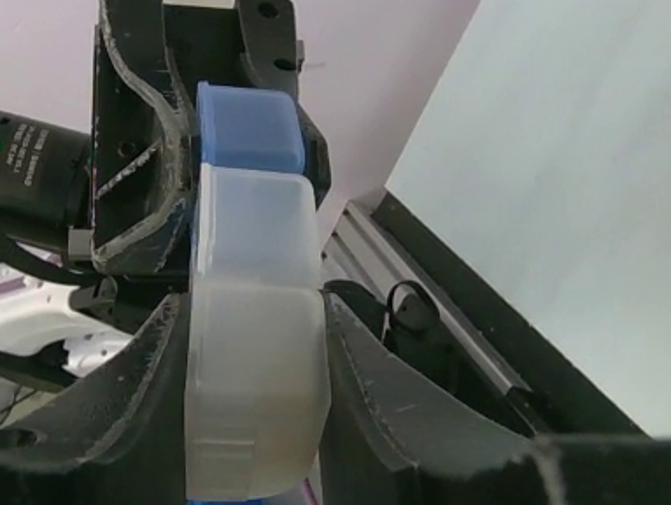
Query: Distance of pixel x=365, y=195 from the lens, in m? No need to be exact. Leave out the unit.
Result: 0.81
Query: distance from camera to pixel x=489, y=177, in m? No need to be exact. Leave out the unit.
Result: 0.59
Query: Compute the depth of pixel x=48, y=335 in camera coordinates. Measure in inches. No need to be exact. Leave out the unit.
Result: 18
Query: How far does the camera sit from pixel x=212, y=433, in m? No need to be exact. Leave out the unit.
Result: 0.12
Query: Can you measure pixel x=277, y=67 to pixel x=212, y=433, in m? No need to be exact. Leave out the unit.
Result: 0.14
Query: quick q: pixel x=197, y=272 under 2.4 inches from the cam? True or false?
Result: false
